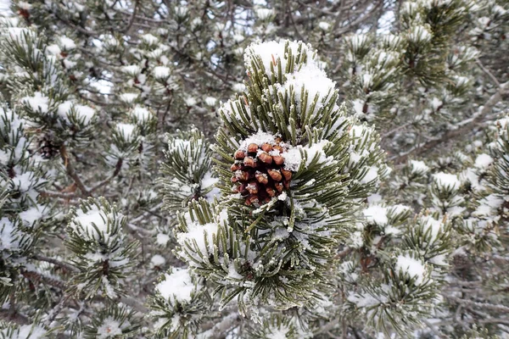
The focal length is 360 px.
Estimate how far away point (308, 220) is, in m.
0.278
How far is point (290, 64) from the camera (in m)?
0.258
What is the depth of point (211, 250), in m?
0.270
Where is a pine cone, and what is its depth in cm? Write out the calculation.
Position in the image: (260, 173)
Edge pixels: (248, 204), (277, 139)
Size in pixels = sqrt((277 - 248)^2 + (204 - 139)^2) = 71 px
Actual size: about 5.0 cm
Depth = focal length * actual size / size in pixels = 360 * 5.0 / 71 = 25.4 cm
